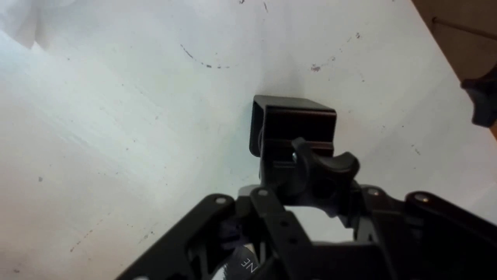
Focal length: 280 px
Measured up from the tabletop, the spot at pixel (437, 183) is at 0.0 cm.
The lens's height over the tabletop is 23.6 cm.
